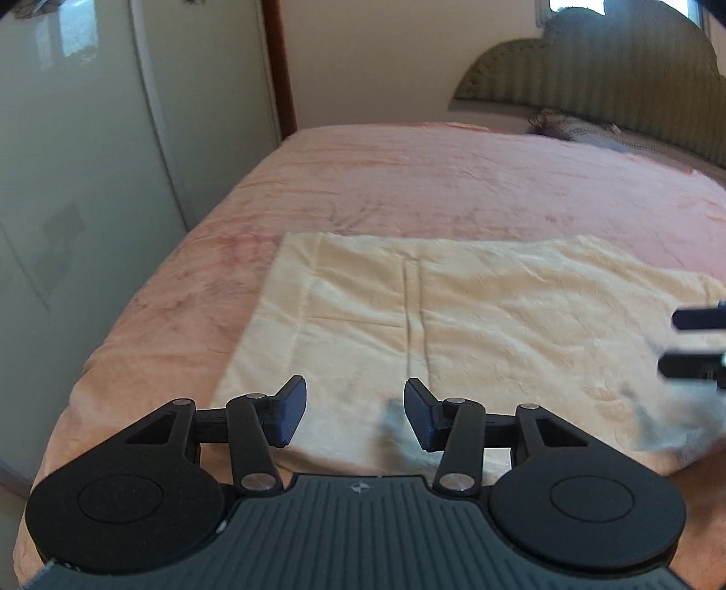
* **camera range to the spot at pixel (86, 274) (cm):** 43.9
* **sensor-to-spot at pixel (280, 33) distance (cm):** 100.1
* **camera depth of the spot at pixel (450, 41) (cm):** 97.8
